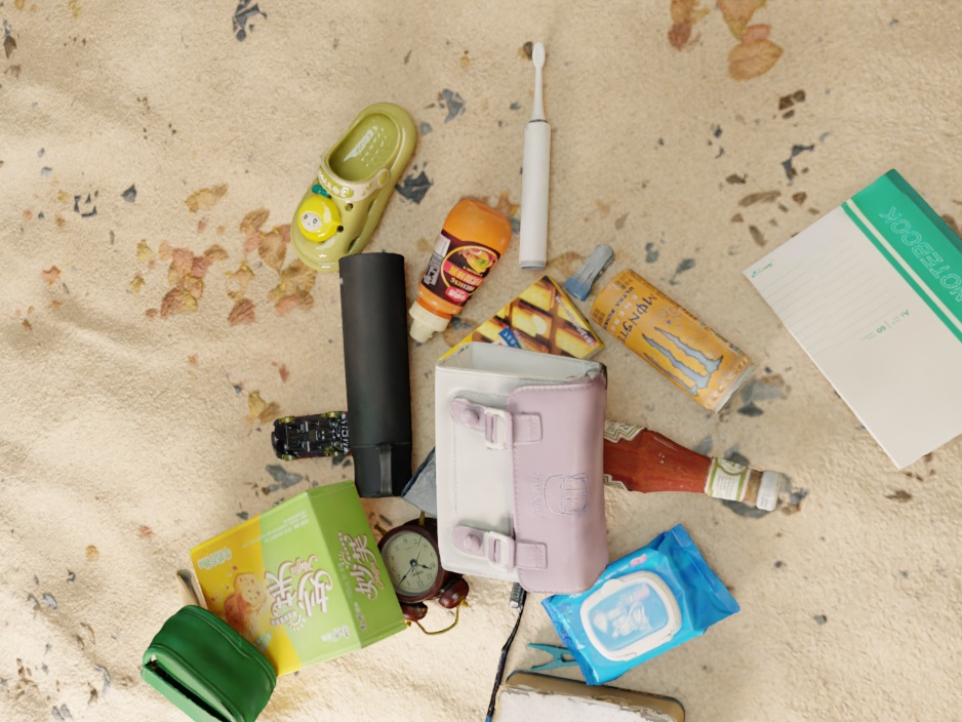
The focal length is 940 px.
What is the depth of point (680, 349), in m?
0.812
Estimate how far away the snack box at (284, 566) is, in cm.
95.1
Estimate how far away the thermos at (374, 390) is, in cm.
94.1
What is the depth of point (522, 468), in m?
0.773
